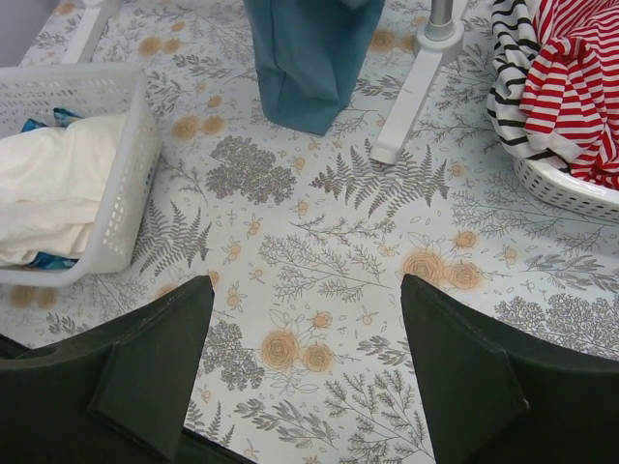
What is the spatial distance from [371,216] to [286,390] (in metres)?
0.207

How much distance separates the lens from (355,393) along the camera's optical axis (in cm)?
37.3

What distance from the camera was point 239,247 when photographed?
1.471 ft

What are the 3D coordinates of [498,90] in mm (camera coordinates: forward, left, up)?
(328, -164, 127)

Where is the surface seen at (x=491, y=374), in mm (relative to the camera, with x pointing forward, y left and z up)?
(76, -37, -28)

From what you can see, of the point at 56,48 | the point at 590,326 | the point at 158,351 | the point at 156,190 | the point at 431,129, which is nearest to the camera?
the point at 158,351

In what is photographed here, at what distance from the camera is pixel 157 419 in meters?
0.097

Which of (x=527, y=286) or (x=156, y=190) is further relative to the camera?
(x=156, y=190)

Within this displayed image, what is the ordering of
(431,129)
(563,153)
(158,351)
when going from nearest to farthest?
(158,351) < (563,153) < (431,129)

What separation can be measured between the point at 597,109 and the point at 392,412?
0.318 meters

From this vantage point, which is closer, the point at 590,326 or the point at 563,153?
the point at 563,153

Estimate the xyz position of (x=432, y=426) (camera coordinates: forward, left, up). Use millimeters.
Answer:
(113, -37, -57)

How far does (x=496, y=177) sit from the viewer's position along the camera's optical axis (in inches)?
16.20

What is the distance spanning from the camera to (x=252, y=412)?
0.387m

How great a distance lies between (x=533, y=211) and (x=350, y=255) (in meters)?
0.195

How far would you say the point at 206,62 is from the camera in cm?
55.5

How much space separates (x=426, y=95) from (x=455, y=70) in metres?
0.059

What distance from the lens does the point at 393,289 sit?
0.397 m

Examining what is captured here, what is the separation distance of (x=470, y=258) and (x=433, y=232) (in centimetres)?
4.6

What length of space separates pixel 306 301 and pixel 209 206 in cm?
17.4

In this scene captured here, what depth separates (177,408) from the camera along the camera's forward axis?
11.1 cm

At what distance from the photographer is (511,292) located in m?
0.372

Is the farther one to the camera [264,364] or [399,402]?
[264,364]
